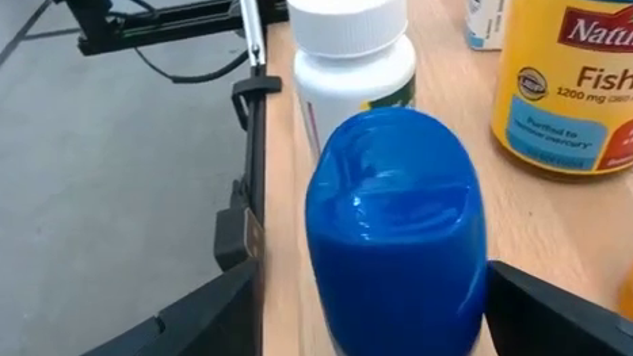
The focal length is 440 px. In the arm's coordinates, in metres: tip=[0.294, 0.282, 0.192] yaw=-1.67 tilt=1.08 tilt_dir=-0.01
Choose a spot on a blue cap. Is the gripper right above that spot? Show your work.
Blue cap: pixel (395, 203)
Spot straight below the gripper: (378, 276)
Error right in the image ≈ 0.005 m
Error up in the image ≈ -0.003 m
Image right, in the arm's axes = (cos(yaw), sin(yaw)) = (cos(-1.67), sin(-1.67)) = (-0.099, -0.995)
Image up, in the arm's axes = (-sin(yaw), cos(yaw)) = (0.995, -0.099)
Move = error right × image right + error up × image up = 0.005 × (-0.099, -0.995) + (-0.003) × (0.995, -0.099) = (-0.003, -0.005) m
New position = tip + move = (0.294, 0.282) + (-0.003, -0.005) = (0.291, 0.277) m
Distance to move = √((-0.003)² + (-0.005)²) = 0.006 m
Lined up (within 0.02 m)? 0.006 < 0.02, so yes
